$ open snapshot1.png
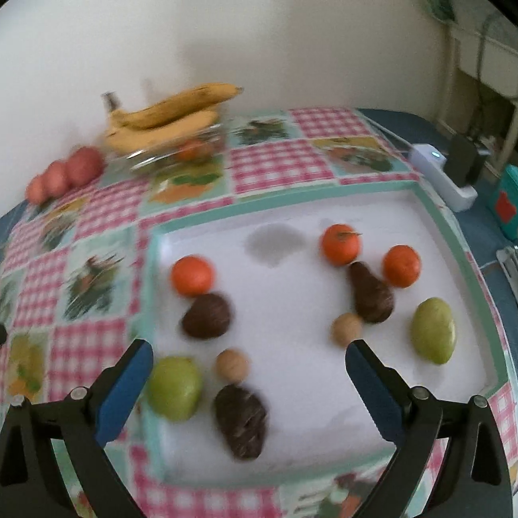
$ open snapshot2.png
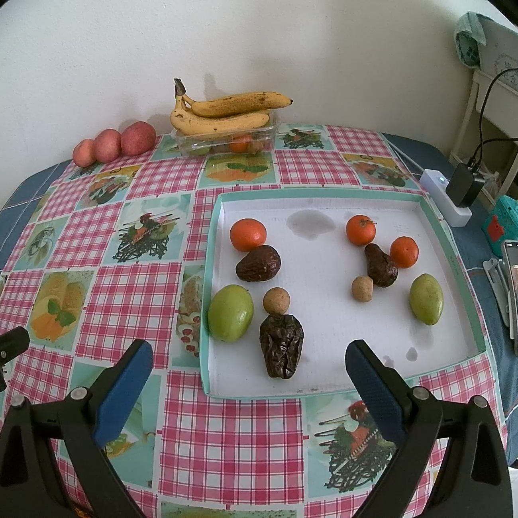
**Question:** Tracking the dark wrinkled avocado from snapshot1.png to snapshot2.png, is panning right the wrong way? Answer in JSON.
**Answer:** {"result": "yes"}

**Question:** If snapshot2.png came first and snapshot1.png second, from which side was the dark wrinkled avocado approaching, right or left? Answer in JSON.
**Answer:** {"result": "left"}

